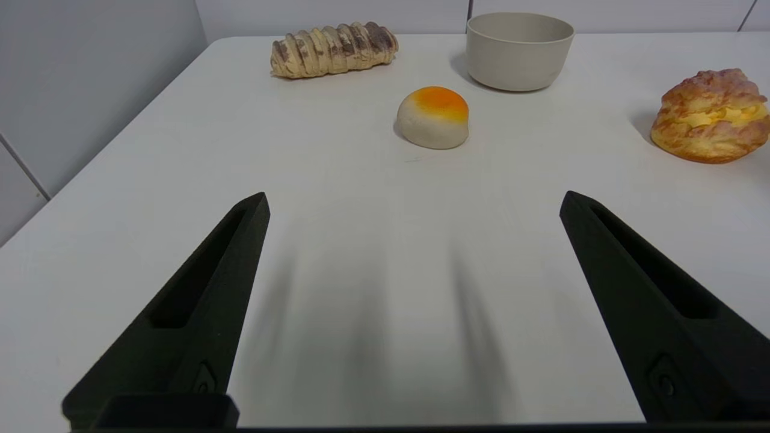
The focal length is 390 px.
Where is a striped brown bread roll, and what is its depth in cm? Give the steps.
Position in the image: (314, 53)
Edge pixels: (271, 58), (396, 40)
Apparent size = sqrt((396 - 271)^2 + (58 - 40)^2) = 126 px
Actual size: about 15.2 cm
Depth = focal length * actual size / apparent size = 390 * 15.2 / 126 = 47.0 cm
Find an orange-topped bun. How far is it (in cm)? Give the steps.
Position in the image: (431, 118)
Edge pixels: (397, 117), (467, 117)
Apparent size = 467 - 397 = 70 px
Actual size: about 6.1 cm
Depth = focal length * actual size / apparent size = 390 * 6.1 / 70 = 34.0 cm
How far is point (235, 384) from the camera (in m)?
0.185
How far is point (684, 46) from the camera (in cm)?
53.7
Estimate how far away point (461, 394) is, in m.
0.180
